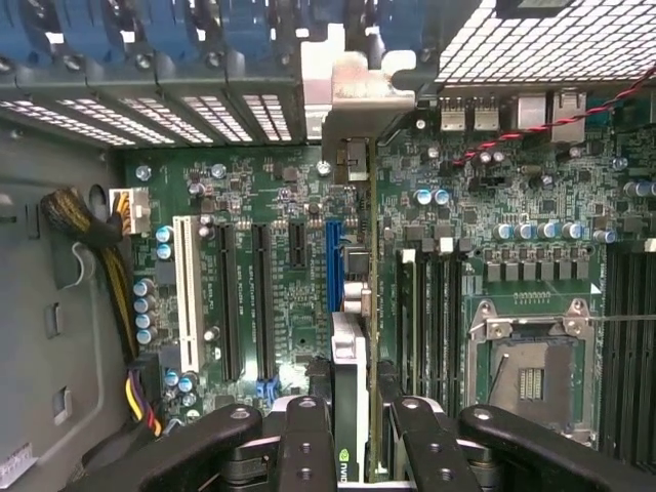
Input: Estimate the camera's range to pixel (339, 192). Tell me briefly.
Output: The camera is 229 mm from pixel (339, 192).
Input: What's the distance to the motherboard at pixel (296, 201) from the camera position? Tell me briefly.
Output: 228 mm or so.
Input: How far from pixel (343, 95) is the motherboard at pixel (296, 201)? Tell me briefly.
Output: They're about 118 mm apart.
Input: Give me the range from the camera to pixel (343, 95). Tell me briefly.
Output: It's 114 mm away.
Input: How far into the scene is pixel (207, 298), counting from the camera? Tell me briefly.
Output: The camera is 232 mm from pixel (207, 298).
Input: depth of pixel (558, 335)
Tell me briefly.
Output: Close to 237 mm.
